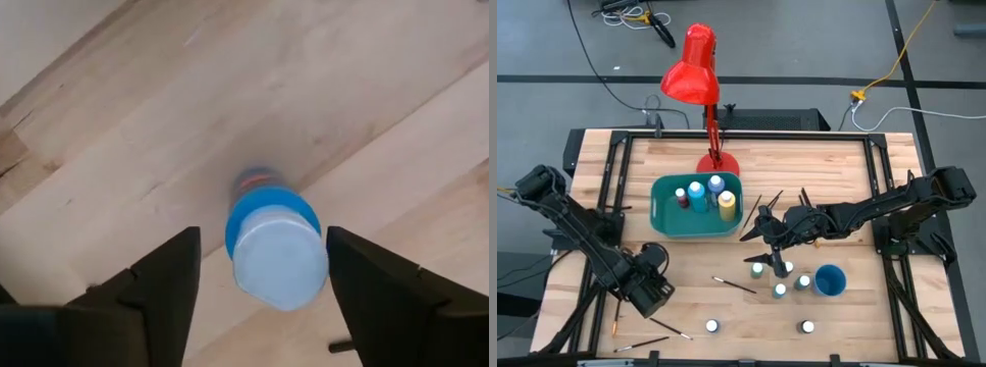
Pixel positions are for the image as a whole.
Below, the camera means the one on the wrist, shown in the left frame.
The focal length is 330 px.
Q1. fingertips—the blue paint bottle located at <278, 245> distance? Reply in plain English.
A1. Distance from the fingertips to the blue paint bottle located at <278, 245>: 1.3 centimeters.

